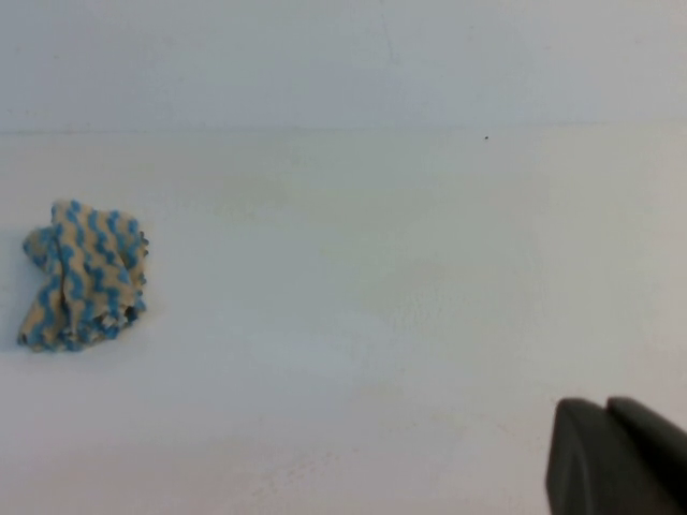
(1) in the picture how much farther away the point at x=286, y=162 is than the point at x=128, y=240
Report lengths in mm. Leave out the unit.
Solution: 129
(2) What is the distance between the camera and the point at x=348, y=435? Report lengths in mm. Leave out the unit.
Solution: 342
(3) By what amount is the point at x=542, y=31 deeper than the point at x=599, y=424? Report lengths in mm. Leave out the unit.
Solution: 497
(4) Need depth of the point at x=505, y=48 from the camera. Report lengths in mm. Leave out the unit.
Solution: 602
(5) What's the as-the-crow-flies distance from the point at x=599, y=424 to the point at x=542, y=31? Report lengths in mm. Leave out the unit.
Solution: 571
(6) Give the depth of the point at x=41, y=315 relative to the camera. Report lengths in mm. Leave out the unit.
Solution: 372
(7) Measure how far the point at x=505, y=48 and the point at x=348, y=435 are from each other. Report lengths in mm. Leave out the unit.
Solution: 417
